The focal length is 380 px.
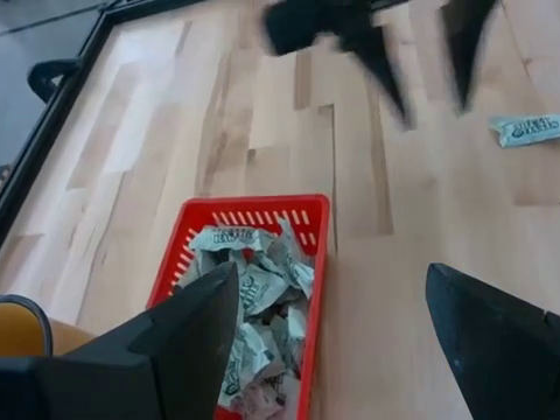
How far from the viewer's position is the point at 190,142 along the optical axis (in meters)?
0.409

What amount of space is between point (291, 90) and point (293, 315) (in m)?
0.266

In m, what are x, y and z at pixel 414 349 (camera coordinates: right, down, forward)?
(0.086, 0.089, 0.235)

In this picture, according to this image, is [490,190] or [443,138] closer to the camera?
[490,190]

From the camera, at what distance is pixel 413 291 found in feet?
0.836

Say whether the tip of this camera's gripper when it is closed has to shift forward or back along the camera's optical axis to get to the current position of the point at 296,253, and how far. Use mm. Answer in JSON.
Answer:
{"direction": "forward", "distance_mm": 140}

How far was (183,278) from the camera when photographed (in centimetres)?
26.7

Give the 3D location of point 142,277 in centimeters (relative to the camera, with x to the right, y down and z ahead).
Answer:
(-11.8, 5.8, 33.3)

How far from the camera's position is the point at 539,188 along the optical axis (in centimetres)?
26.5

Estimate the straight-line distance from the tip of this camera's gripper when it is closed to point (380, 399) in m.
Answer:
0.159

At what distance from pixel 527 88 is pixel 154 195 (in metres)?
0.359

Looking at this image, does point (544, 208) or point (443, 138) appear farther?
point (443, 138)

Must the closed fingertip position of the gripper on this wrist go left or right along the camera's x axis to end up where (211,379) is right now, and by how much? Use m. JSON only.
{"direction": "left", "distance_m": 0.031}

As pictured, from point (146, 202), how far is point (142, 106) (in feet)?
0.502

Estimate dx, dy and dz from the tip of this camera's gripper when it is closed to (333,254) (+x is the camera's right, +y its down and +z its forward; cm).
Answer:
(2.5, 1.4, 17.9)

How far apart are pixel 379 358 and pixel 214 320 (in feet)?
0.618

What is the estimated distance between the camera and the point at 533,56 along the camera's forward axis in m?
0.331

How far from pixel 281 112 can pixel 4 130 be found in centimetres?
253.5

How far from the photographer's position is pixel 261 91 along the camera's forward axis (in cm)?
42.0

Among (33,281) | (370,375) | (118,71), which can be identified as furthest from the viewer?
(118,71)

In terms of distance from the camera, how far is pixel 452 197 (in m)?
0.283

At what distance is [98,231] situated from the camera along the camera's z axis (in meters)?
0.380

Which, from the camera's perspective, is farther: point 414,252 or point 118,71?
point 118,71

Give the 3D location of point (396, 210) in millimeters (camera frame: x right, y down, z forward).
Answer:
(91, 1, 292)

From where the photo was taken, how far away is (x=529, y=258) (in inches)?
9.52

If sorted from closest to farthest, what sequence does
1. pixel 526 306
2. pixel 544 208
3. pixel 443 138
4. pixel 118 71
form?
pixel 526 306, pixel 544 208, pixel 443 138, pixel 118 71

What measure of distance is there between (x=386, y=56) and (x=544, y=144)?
158mm
